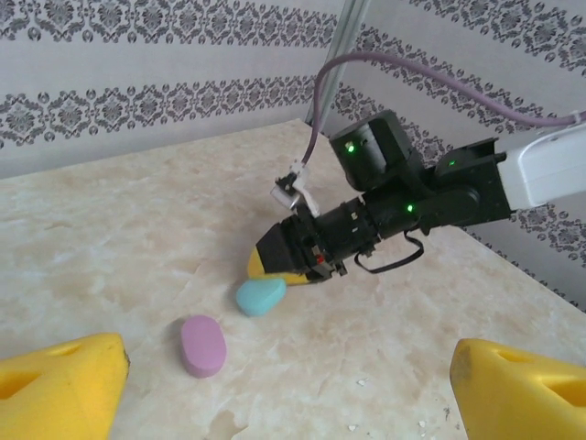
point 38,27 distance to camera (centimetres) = 41
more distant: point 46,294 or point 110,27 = point 110,27
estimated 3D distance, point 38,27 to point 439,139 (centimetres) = 70
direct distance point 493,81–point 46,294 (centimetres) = 76
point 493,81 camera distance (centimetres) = 65
